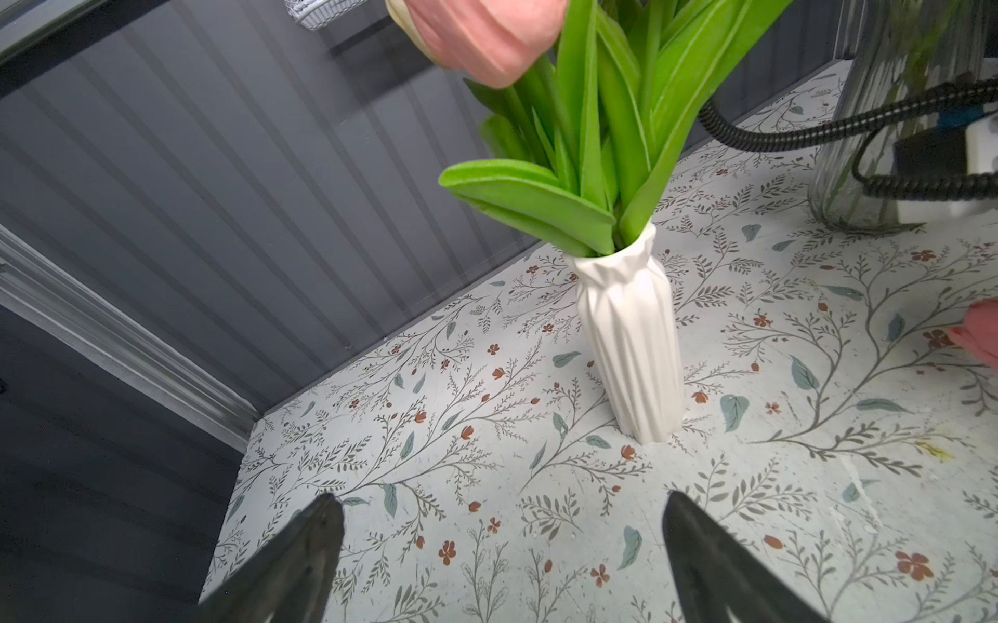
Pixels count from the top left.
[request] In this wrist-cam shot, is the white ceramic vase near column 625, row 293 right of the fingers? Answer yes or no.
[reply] yes
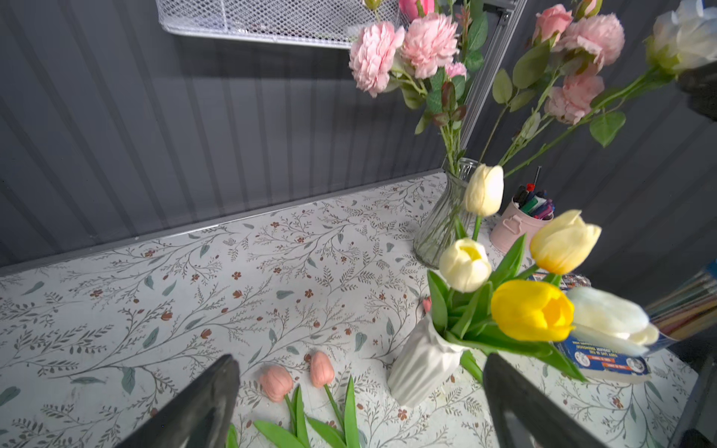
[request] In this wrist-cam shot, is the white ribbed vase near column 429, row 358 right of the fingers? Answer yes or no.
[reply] yes
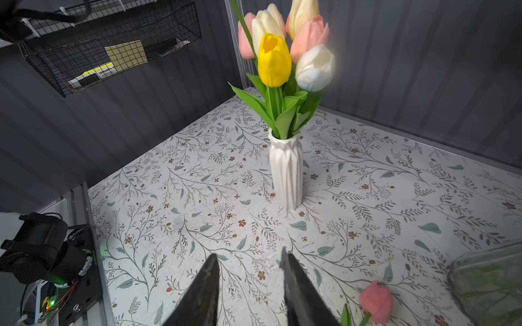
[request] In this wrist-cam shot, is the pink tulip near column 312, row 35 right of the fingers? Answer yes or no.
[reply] yes
